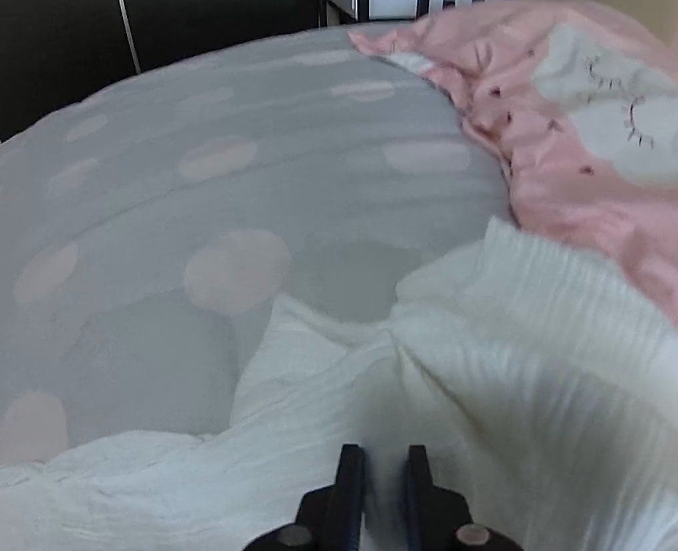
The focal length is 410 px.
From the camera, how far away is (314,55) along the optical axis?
517 millimetres

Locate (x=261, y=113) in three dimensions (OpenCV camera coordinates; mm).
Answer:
(-83, -172, 399)

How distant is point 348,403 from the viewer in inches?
5.52

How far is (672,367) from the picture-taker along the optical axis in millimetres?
142

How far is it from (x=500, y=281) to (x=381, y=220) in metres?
0.100

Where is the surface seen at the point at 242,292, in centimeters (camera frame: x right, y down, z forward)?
(-5.9, 0.9, 24.5)

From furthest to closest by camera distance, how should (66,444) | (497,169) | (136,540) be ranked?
(497,169) → (66,444) → (136,540)

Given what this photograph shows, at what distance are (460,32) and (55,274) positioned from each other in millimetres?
486

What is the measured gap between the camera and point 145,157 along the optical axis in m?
0.369

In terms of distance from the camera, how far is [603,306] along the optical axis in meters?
0.169

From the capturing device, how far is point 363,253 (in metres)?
0.259

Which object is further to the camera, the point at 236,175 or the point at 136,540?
the point at 236,175

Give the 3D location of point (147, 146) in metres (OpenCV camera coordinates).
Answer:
(-0.204, -0.143, 0.385)

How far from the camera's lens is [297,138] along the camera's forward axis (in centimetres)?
35.6

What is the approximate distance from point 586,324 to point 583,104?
9.29 inches

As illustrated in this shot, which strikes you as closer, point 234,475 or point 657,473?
point 657,473

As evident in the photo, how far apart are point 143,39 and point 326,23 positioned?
0.679 meters

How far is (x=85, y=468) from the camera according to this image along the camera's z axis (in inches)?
6.91

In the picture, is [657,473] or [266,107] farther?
[266,107]

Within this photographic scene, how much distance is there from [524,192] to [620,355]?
0.141 meters

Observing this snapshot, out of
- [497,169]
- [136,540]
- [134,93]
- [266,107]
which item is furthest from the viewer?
[134,93]

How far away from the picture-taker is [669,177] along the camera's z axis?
253mm

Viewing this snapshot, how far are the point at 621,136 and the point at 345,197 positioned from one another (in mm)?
246
